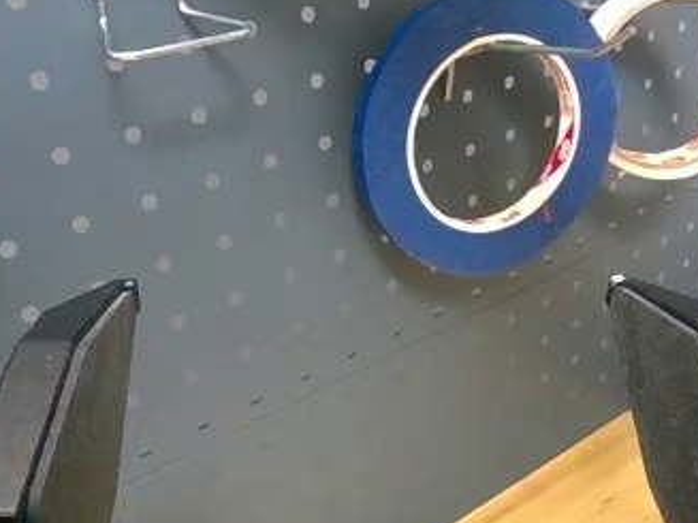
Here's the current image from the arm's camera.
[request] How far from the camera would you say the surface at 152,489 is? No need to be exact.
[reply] About 33 centimeters
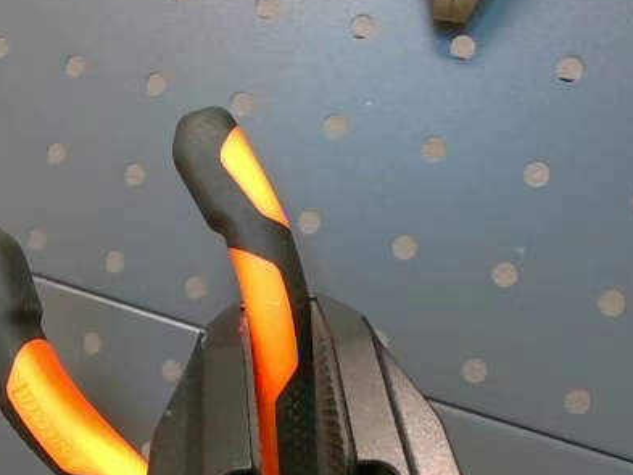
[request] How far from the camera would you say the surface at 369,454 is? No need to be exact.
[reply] About 9 centimeters
